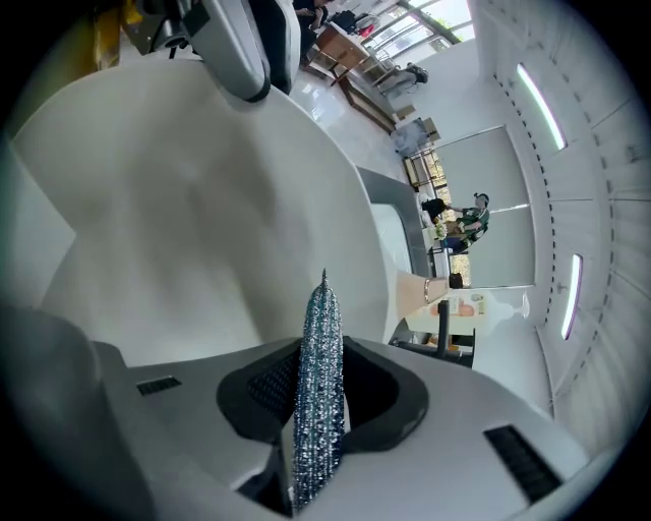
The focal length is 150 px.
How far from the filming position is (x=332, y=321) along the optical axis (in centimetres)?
9.4

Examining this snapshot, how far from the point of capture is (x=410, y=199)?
1.641 ft

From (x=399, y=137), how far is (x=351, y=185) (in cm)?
411.2

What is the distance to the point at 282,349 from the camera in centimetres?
8.1

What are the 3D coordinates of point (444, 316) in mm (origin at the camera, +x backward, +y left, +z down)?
(-246, -229, 110)

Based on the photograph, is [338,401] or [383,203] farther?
[383,203]

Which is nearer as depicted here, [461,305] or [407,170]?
[461,305]

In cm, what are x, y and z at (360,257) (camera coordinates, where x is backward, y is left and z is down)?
(-13.6, -3.1, -0.2)

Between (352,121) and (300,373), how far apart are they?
2.899m

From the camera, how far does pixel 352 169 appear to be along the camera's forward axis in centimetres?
11.4

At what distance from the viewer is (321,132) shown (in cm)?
9.7

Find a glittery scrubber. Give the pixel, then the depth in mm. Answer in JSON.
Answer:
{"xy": [320, 347], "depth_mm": 82}

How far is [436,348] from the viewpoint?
0.813ft

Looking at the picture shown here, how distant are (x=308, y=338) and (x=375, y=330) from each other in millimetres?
71

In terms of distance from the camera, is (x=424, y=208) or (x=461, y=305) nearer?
(x=461, y=305)

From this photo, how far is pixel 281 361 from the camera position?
0.232ft

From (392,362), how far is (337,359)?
32mm

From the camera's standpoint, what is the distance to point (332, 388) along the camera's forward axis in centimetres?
6.6
